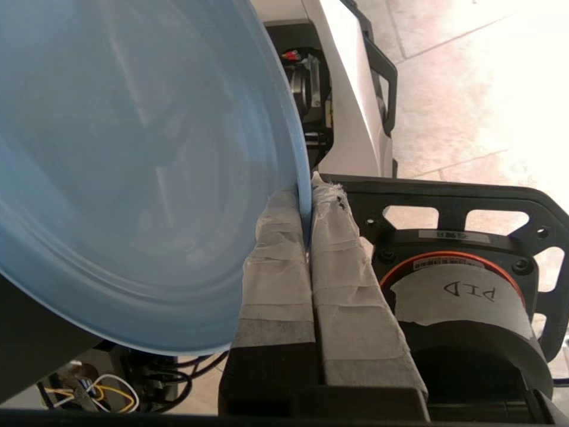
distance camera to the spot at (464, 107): 1020 millimeters
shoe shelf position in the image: not found
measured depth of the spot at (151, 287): 202 millimeters
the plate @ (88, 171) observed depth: 195 millimeters
